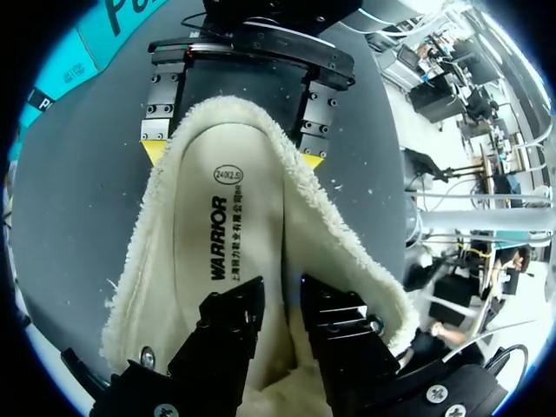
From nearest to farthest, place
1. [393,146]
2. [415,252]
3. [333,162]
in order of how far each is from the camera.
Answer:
1. [333,162]
2. [393,146]
3. [415,252]

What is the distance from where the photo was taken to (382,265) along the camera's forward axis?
177 millimetres

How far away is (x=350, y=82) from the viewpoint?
9.5 cm

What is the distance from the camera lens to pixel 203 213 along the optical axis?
10.1cm

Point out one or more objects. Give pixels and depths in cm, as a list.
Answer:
- cream insole (226,226): 10.6 cm

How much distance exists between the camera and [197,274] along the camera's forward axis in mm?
97

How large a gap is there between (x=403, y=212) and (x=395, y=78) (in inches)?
76.08

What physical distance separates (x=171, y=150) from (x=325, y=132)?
0.100 meters

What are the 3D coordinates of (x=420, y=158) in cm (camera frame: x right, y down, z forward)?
(67.7, -27.1, 69.1)

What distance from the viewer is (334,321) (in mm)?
67

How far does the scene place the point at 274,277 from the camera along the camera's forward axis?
0.113 m

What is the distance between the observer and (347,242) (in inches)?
3.17

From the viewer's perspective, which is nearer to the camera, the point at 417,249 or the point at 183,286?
the point at 183,286

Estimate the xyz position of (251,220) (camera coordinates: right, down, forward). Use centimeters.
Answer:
(-1.9, 0.4, 11.1)

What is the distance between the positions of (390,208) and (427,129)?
98.88 inches

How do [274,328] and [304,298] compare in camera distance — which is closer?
[304,298]

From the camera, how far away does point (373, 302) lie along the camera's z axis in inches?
2.67

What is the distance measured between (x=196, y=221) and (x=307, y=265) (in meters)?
0.070
